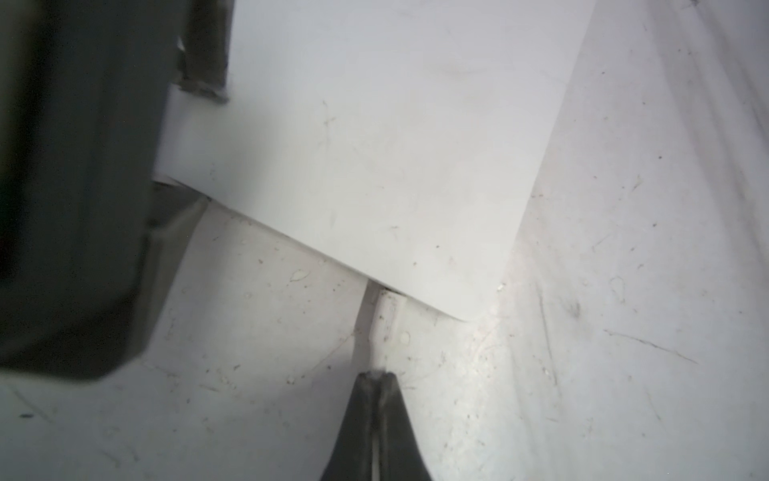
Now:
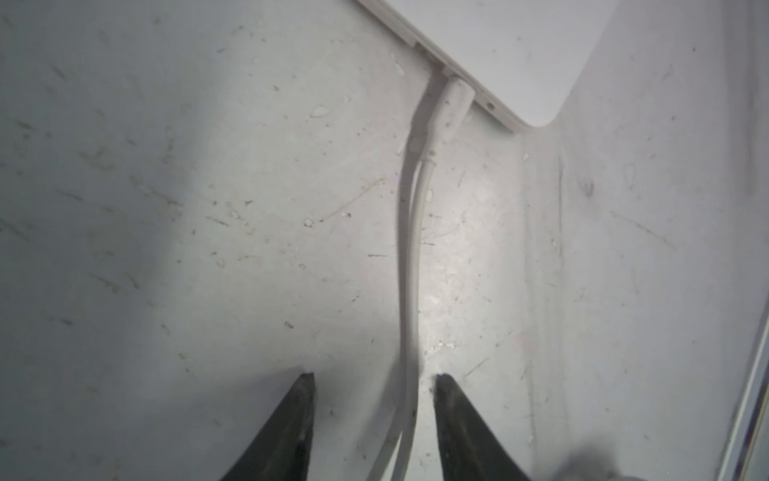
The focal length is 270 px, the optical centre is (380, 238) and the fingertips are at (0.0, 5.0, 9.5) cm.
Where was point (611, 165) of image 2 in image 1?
[595, 282]
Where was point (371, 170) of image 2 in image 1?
[347, 322]
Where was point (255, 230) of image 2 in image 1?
[242, 393]
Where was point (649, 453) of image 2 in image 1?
out of view
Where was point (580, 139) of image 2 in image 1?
[556, 260]
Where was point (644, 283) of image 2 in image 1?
[663, 406]
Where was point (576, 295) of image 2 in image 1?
[583, 429]
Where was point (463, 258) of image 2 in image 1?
[448, 400]
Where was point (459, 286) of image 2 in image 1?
[448, 431]
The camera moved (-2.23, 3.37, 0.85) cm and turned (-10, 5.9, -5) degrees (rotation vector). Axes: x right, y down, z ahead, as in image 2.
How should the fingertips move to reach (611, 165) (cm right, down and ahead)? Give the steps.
In image 1: (595, 282)
Lens distortion: small, but non-square pixels can throw off triangulation
Depth by eye ≈ 11.7 cm
Right of the camera ≈ 10.1 cm
Down from the camera ≈ -3.0 cm
From the fingertips = (right, down, depth) − fingertips = (10.1, -3.0, 11.7) − (0.0, 5.0, 9.5) = (10.1, -8.0, 2.2) cm
If I closed now, would that point be between the fingertips? no
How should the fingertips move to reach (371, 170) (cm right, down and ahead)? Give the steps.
In image 1: (347, 322)
Lens distortion: small, but non-square pixels can throw off triangulation
Depth by eye ≈ 9.9 cm
Right of the camera ≈ -0.3 cm
Down from the camera ≈ -2.3 cm
From the fingertips = (right, down, depth) − fingertips = (-0.3, -2.3, 9.9) − (0.0, 5.0, 9.5) = (-0.3, -7.3, 0.4) cm
If I closed now, would that point be between the fingertips? no
